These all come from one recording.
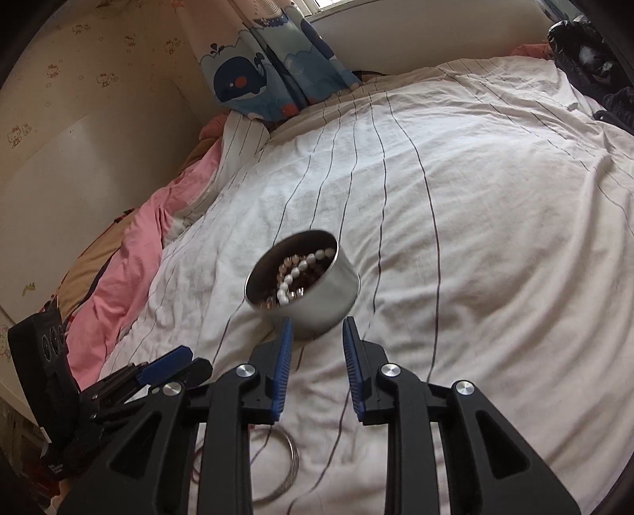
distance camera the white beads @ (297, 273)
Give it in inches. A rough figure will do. 9 inches.
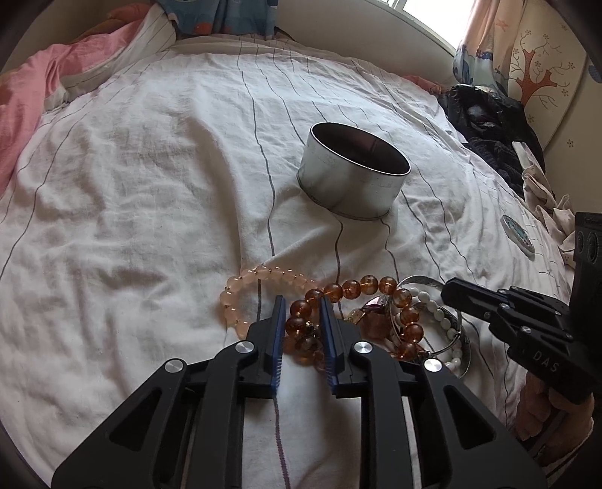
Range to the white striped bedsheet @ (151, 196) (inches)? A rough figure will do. 5 inches.
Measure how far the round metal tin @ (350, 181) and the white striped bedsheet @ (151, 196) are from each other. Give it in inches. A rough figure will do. 6 inches.
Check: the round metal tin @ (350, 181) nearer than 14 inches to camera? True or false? True.
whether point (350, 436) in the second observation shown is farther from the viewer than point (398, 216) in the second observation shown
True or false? False.
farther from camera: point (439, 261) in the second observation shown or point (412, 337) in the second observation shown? Point (439, 261) in the second observation shown.
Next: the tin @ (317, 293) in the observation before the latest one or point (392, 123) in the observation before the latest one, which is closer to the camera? The tin @ (317, 293) in the observation before the latest one.
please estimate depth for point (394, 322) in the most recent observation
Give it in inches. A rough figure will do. 5 inches.
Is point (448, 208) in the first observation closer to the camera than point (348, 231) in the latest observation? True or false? False.
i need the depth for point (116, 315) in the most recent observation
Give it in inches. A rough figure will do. 3 inches.
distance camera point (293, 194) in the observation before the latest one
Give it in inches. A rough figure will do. 16 inches.
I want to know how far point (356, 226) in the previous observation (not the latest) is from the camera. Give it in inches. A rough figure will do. 11 inches.
